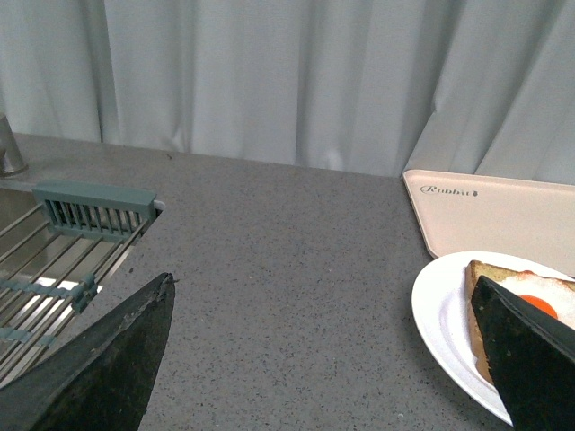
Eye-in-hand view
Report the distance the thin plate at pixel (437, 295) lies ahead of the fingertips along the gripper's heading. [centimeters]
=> 21.8 centimeters.
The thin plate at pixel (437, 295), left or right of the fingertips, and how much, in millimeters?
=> 155 millimeters to the right.
